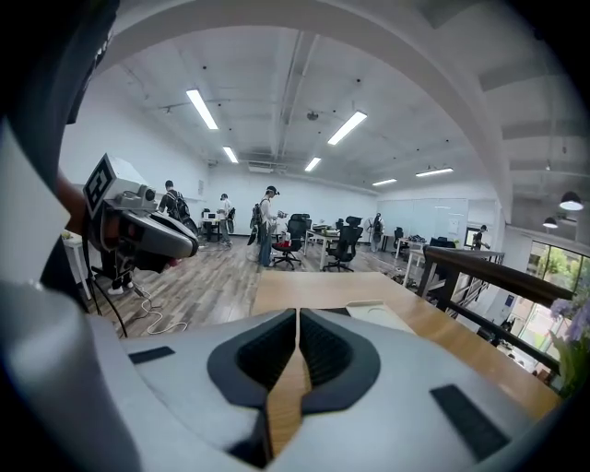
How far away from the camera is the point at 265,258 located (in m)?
2.959

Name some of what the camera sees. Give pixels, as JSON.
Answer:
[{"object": "black railing", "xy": [497, 272]}]

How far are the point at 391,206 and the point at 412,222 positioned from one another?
4.039 feet

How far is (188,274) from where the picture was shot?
204.2 cm

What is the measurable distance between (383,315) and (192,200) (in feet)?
18.802

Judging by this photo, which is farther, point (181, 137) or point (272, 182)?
point (272, 182)

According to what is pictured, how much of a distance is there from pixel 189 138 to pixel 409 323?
18.370ft

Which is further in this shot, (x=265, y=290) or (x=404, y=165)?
(x=404, y=165)

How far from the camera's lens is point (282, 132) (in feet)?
10.792

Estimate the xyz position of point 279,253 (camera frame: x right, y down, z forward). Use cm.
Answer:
(-42.9, 33.5, 370.6)

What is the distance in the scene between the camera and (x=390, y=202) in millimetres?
5185

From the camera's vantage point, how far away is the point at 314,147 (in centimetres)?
404.4

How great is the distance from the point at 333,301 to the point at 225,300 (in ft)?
5.108

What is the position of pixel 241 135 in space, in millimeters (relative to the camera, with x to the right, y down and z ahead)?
(-1585, -3092, 3389)

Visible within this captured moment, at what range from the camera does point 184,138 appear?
2958 millimetres

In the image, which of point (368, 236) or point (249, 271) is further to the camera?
point (368, 236)

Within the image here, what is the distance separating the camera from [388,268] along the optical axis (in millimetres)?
3322

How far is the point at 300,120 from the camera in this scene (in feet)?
9.287
